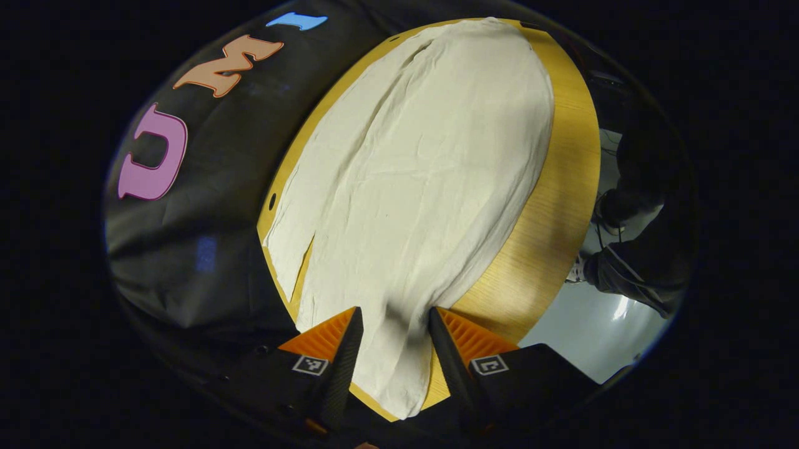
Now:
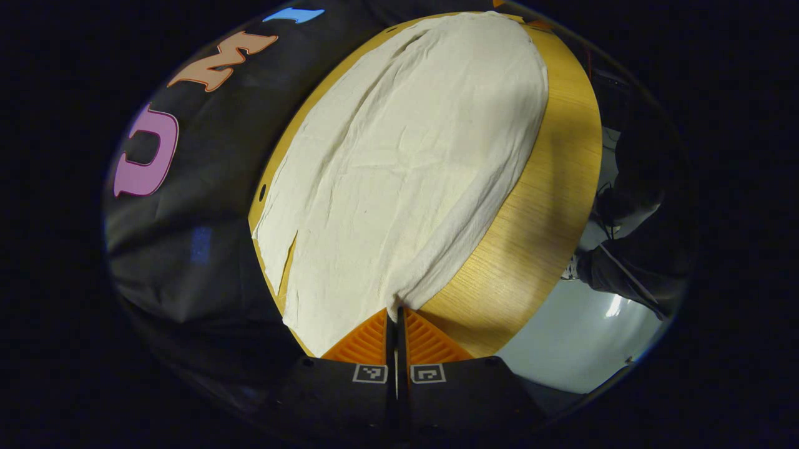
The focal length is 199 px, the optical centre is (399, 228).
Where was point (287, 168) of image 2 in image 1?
[299, 176]
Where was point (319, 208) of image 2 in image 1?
[338, 214]
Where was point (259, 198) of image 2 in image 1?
[269, 207]
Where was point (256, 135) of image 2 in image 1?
[265, 143]
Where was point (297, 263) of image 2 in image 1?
[313, 268]
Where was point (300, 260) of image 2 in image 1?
[317, 265]
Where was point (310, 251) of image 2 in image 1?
[328, 256]
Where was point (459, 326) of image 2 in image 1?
[484, 319]
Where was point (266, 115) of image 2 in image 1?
[275, 124]
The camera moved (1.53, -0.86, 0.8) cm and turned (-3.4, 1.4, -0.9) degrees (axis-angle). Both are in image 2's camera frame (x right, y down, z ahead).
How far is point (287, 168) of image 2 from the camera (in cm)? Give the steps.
Same point in image 1: (299, 176)
Lens distortion: too large to triangulate
Depth ≈ 36.1 cm
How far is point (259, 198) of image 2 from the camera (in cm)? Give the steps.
Same point in image 1: (269, 207)
Lens distortion: too large to triangulate
Depth ≈ 48.0 cm
